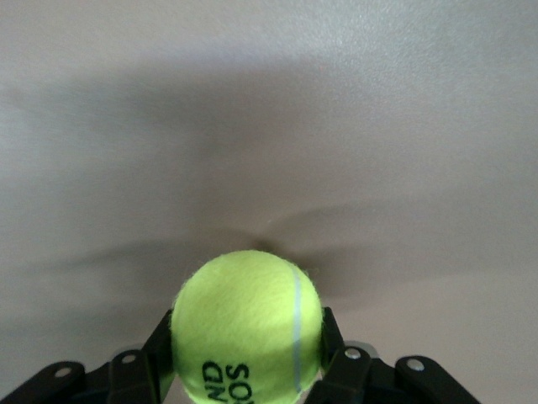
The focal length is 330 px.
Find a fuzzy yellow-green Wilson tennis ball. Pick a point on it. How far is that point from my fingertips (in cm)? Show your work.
Where the fingertips would meet: at (249, 321), depth ≈ 16.4 cm
Fuzzy yellow-green Wilson tennis ball: at (245, 323), depth ≈ 11.7 cm
Ahead = object depth - fingertip depth = 11.7 - 16.4 = -4.7 cm
Right of the fingertips ≈ 0.2 cm
Down from the fingertips ≈ -1.6 cm
Distance = √(ahead² + right² + down²) = √((-4.7)² + 0.2² + (-1.6)²) = 5.0 cm
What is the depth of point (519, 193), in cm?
16.1
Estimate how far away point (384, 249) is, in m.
0.174
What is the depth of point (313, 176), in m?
0.160
